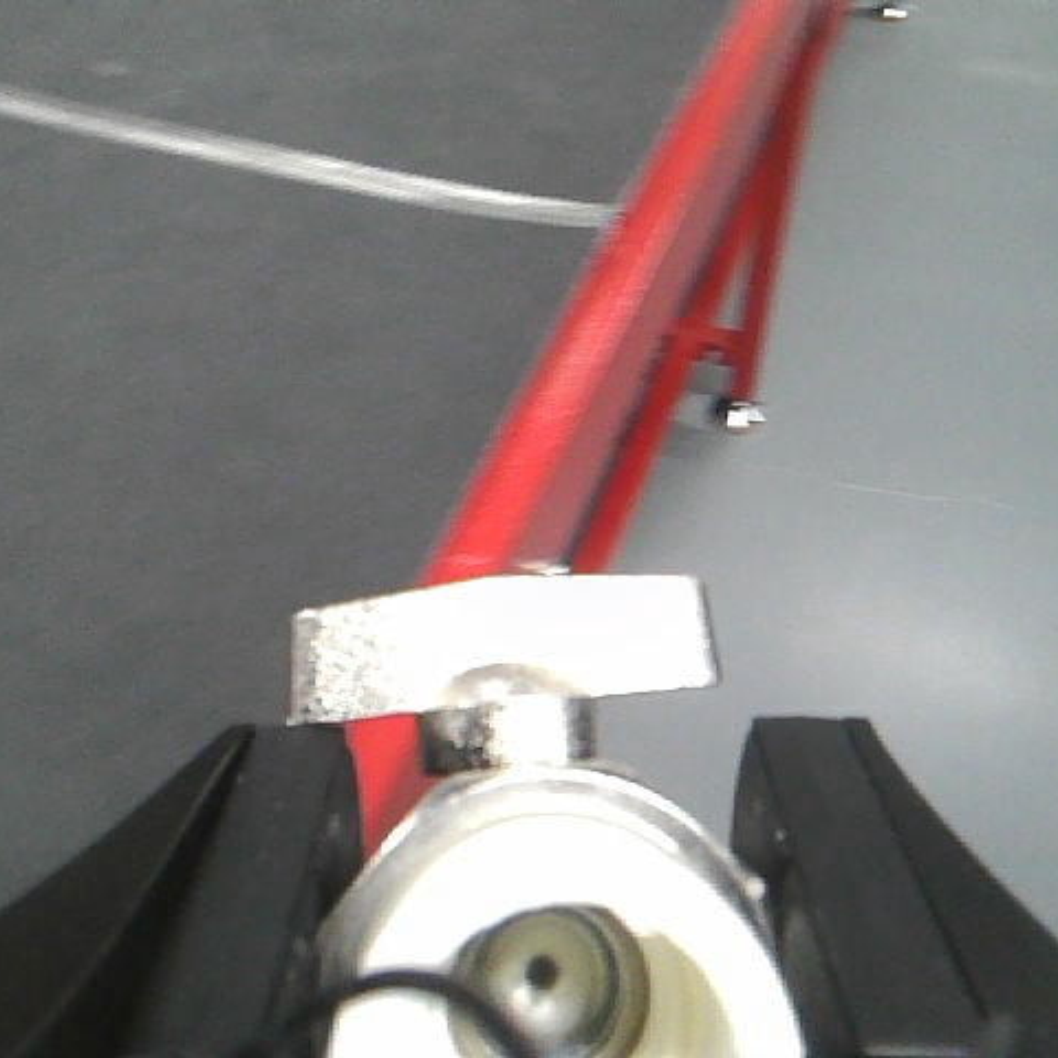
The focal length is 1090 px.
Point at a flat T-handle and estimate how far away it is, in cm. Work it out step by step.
Pixel: (501, 649)
Edge pixels: (291, 687), (715, 655)
Size in pixels = sqrt((715 - 291)^2 + (687 - 655)^2) = 425 px
True size: about 5.1 cm
Depth = focal length * true size / size in pixels = 1090 * 5.1 / 425 = 13.1 cm
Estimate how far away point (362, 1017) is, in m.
0.09
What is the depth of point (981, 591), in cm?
163.1
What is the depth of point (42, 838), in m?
0.42
